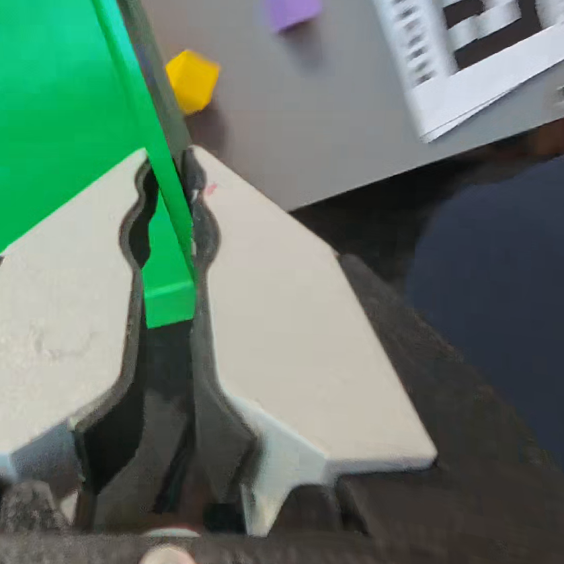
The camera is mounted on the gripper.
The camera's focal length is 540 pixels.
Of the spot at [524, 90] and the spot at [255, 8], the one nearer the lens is the spot at [255, 8].
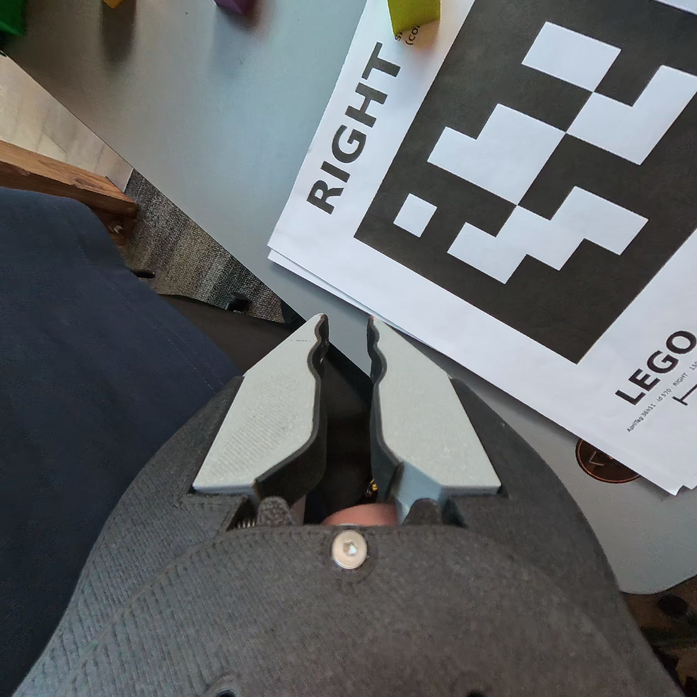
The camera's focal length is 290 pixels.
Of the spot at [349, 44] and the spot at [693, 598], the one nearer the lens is the spot at [349, 44].
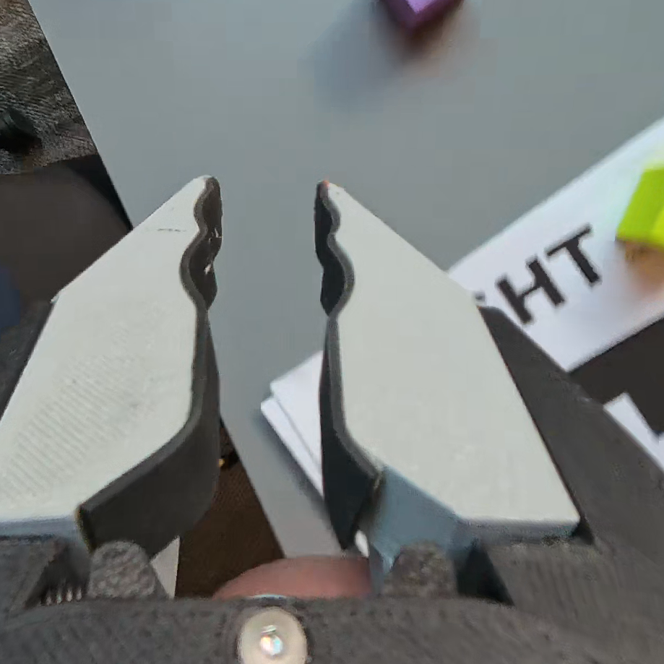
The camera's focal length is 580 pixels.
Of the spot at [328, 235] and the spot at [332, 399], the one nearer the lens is the spot at [332, 399].
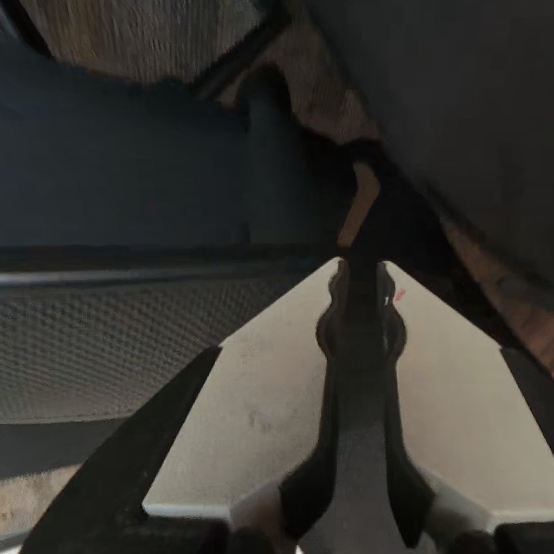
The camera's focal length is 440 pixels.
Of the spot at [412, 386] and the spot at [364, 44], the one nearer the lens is the spot at [412, 386].
